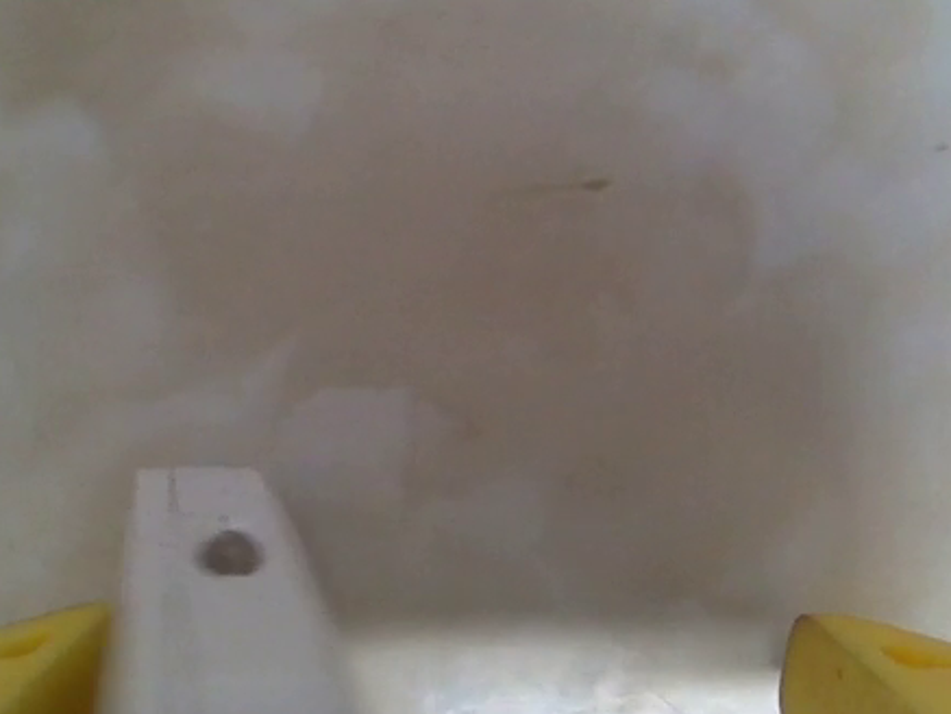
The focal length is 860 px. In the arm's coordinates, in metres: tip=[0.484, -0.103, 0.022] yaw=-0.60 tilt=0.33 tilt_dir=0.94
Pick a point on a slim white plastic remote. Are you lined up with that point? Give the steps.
Slim white plastic remote: pixel (238, 599)
Going straight down, the gripper lands at: (464, 632)
Error right in the picture ≈ -0.020 m
Error up in the picture ≈ 0.013 m
Picture right, in the arm's axes = (cos(yaw), sin(yaw)) = (cos(-0.60), sin(-0.60)) = (0.825, -0.565)
Picture up, in the arm's axes = (-sin(yaw), cos(yaw)) = (0.565, 0.825)
Move = error right · picture right + error up · picture up = -0.020 · (0.825, -0.565) + 0.013 · (0.565, 0.825) = (-0.009, 0.022) m
Goal = tip + move = (0.484, -0.103) + (-0.009, 0.022) = (0.475, -0.081) m
Distance to move = √((-0.009)² + 0.022²) = 0.024 m
Lined up (within 0.02 m)? 0.024 ≥ 0.02, so no
